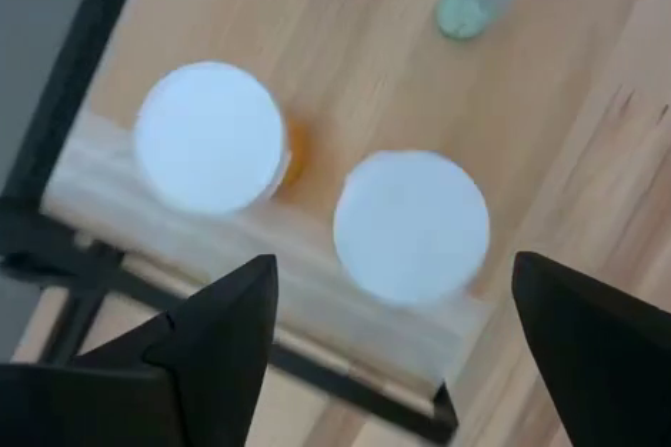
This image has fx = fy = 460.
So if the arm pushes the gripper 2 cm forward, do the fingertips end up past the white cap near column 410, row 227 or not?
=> yep
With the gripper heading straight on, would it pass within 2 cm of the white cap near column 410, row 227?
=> yep
